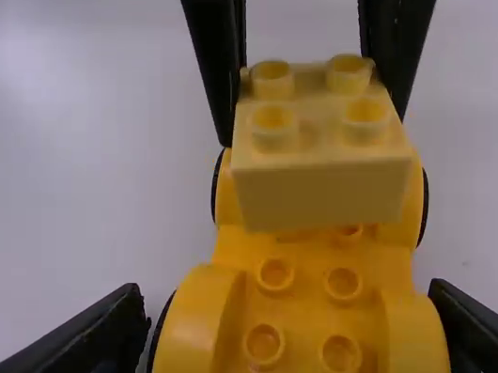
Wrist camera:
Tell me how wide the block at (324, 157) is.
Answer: 3cm.
